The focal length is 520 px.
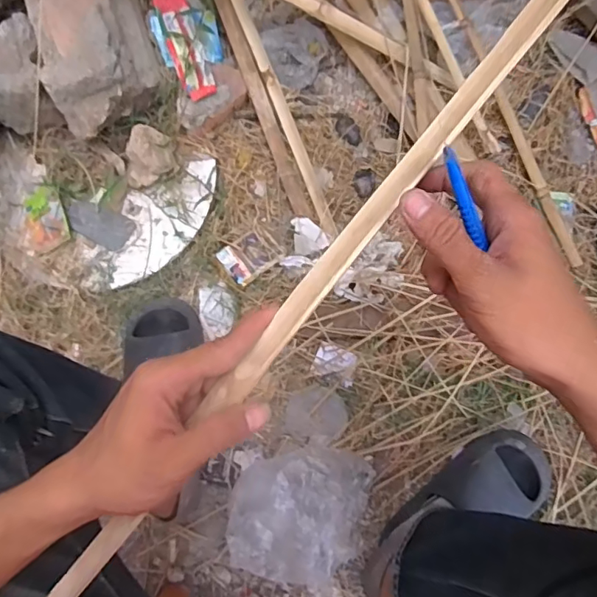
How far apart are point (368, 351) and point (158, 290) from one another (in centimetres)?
35.0

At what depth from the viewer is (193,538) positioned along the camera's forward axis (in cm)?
79.3

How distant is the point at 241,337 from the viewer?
321mm

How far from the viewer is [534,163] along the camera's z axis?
2.700 ft

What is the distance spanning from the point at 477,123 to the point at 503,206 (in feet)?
1.90

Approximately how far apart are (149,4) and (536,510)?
99.7cm

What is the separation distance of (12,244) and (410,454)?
71.2 cm

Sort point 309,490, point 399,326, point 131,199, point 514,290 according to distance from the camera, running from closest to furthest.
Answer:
point 514,290 → point 309,490 → point 399,326 → point 131,199

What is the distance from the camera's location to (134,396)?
0.31m

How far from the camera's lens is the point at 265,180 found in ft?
2.85

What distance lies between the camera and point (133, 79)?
0.78 m

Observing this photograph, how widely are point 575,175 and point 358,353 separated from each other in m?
0.47

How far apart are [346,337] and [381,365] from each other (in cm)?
6.9

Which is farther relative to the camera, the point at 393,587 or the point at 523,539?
the point at 393,587

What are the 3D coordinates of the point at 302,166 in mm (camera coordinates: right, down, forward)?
(9, -218, 849)

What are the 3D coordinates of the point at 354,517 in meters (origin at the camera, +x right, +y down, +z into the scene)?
(0.081, 0.310, 0.739)

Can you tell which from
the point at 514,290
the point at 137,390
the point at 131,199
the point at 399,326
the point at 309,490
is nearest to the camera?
the point at 514,290

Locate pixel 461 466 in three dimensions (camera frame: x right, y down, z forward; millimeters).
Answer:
(234, 237, 733)

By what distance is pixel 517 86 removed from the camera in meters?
0.86

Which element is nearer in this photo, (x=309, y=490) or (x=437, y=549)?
(x=437, y=549)

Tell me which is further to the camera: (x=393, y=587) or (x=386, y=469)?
(x=386, y=469)

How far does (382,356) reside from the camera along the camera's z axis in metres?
0.79

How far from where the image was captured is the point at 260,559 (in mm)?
717
